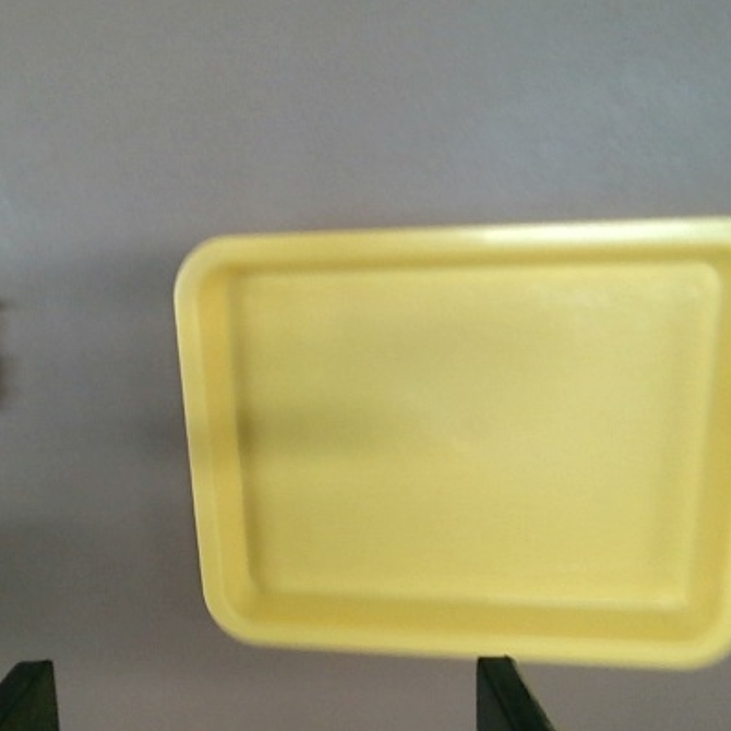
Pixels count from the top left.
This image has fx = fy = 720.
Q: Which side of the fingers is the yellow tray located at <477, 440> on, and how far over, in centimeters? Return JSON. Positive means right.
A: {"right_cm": 11.4}
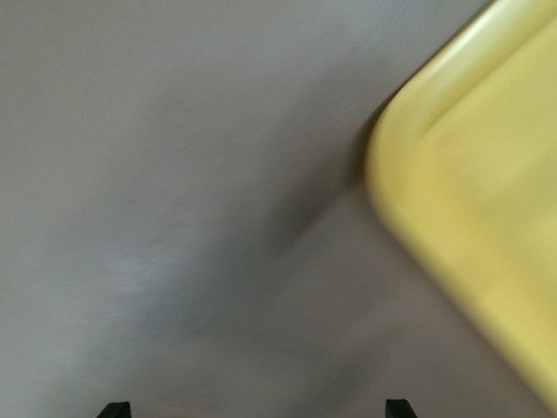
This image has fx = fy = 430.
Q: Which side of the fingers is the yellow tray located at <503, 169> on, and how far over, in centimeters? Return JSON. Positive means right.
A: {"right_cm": 10.7}
